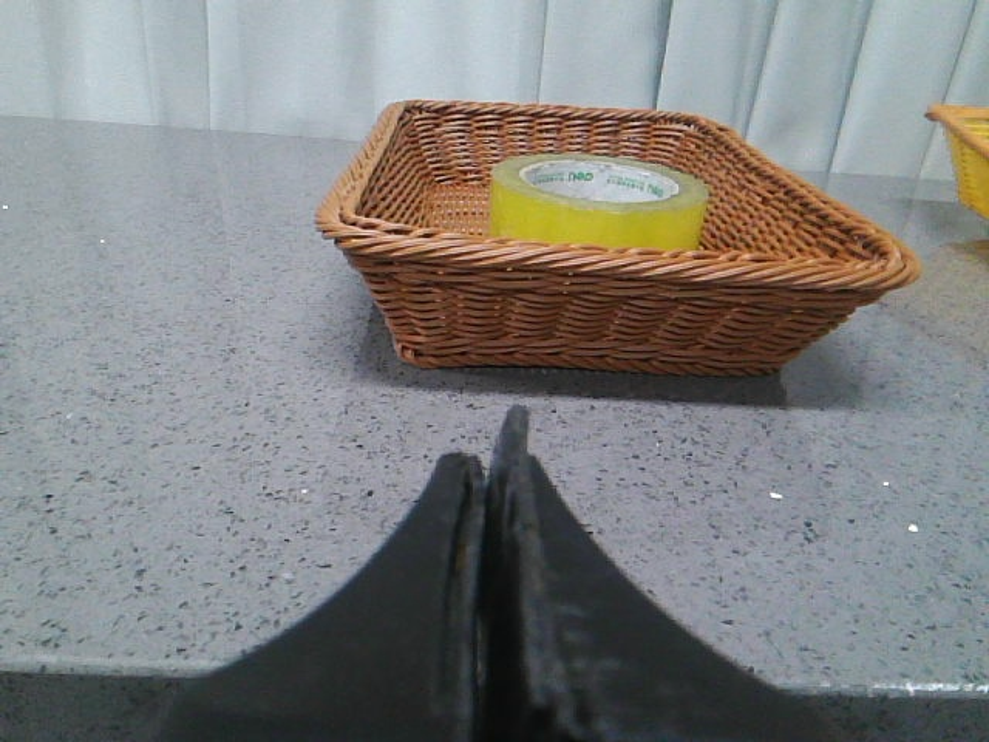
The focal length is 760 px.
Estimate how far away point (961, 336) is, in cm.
40.3
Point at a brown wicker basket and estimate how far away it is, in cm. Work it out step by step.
Position in the image: (464, 296)
Endpoints: (320, 230), (904, 246)
Size in pixels = √((904 − 320)² + (246 − 230)²) = 584 px
Actual size ≈ 23.2 cm
Depth = focal length × actual size / size in pixels = 760 × 23.2 / 584 = 30.2 cm
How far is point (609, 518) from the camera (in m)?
0.24
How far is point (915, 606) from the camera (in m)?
0.22
